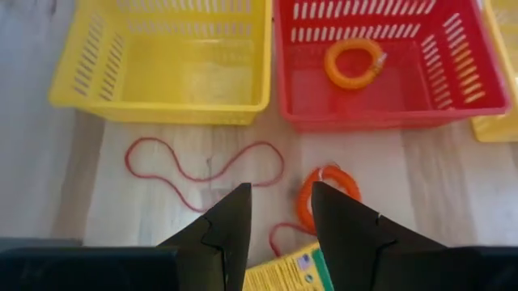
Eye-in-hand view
Relative to the camera, what is the 3D location of the orange coil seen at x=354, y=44? Give three values in cm along the axes x right, y down, z forward.
8.6, -9.5, 23.9
